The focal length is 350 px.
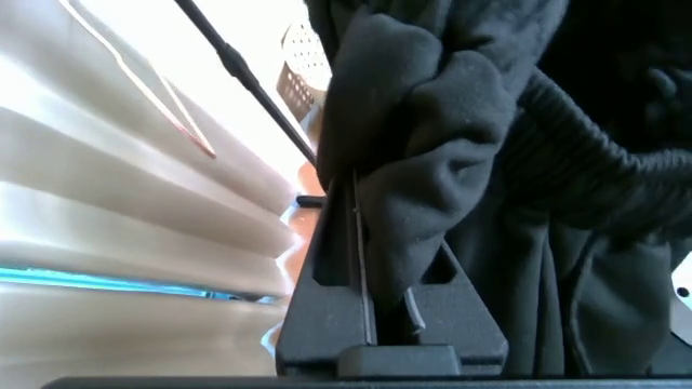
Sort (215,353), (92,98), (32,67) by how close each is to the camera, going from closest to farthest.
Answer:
(32,67) < (92,98) < (215,353)

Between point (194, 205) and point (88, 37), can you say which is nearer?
point (88, 37)

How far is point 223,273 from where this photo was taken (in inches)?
35.07

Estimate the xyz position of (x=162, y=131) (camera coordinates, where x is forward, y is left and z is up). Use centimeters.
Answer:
(74.8, 38.2, 13.5)

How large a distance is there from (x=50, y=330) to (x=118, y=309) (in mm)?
104

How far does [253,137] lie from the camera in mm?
1003

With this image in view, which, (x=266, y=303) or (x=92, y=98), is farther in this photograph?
(x=266, y=303)

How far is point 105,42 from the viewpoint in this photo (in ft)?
1.852

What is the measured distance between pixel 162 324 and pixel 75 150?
41.6 cm

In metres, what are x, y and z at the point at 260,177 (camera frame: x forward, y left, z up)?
(1.108, 0.259, 0.054)

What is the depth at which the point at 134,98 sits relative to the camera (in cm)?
65.7

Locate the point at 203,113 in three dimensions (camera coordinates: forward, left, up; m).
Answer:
(0.795, 0.313, 0.182)

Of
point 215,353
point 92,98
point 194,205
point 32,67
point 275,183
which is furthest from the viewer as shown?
point 275,183

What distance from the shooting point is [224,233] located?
962mm

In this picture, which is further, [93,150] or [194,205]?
[194,205]

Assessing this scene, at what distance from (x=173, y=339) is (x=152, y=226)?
276 mm

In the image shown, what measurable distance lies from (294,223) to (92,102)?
85.6 centimetres

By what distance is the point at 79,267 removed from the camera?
546 millimetres

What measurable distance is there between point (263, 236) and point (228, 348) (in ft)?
1.118

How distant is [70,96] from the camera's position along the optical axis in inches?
22.46

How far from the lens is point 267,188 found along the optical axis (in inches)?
46.32

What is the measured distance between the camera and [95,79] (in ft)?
1.919

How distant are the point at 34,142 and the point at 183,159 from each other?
364 mm
